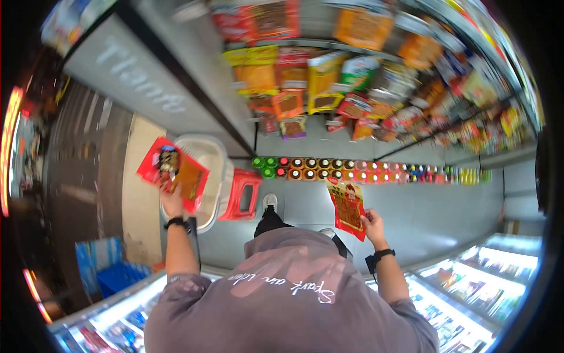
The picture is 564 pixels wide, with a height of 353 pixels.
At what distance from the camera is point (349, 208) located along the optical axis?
61.6 centimetres

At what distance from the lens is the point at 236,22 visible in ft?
1.337

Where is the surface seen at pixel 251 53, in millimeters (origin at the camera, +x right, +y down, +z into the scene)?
(-96, -466, 597)

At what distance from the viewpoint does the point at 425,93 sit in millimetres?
584

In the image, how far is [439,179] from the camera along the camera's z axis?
1185 millimetres

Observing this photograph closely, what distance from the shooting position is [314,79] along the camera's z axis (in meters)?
0.637

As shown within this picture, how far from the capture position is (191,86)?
1.290 ft

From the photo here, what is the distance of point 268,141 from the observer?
130.6cm

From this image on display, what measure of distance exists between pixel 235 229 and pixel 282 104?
1.150 meters

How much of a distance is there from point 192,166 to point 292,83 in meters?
0.467

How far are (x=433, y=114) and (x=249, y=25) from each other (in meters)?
1.054

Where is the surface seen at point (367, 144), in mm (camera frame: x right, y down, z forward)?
(685, -208, 1217)

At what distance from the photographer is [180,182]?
562 mm

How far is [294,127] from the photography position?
1.225 metres

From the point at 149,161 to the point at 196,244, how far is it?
304 mm

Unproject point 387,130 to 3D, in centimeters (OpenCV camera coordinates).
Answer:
(85.9, -32.3, 116.3)

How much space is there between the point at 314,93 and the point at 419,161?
1.151 metres
